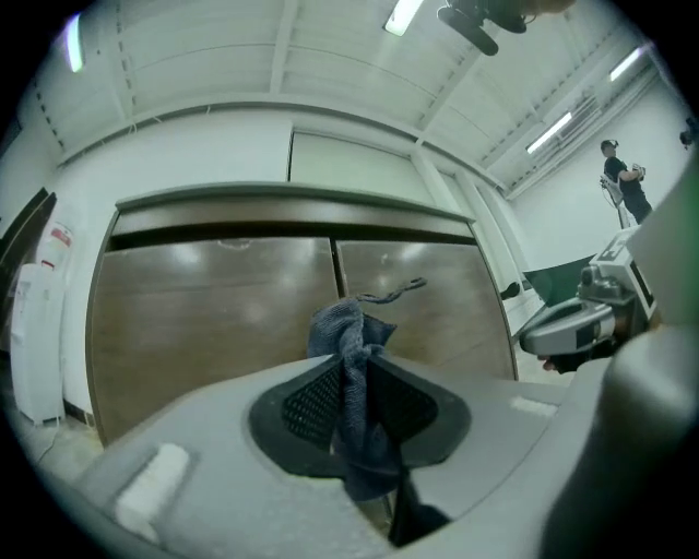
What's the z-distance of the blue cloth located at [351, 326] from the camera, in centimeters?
Somewhere near 10.4 cm.
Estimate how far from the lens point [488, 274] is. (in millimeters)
It's roughly 333 mm from the lens.
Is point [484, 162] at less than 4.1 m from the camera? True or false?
true
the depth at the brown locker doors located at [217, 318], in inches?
Somewhere near 5.7 in.
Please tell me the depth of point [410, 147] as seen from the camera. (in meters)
It's roughly 1.813 m from the lens.
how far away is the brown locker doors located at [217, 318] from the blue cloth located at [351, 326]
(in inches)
It comes to 5.9 in.
